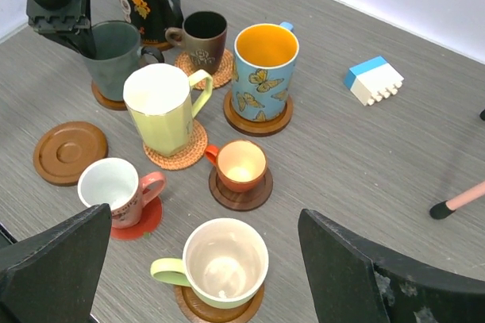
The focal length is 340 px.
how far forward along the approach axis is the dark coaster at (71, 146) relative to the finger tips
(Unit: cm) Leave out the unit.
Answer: 28.2
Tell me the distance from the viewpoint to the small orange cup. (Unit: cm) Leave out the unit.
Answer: 43.7
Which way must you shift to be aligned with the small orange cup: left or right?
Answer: right
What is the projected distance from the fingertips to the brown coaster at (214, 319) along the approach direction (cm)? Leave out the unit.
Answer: 4.3
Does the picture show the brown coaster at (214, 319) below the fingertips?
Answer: yes
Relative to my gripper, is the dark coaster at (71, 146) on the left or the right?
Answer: left
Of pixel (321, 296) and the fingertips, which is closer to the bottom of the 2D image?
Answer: pixel (321, 296)
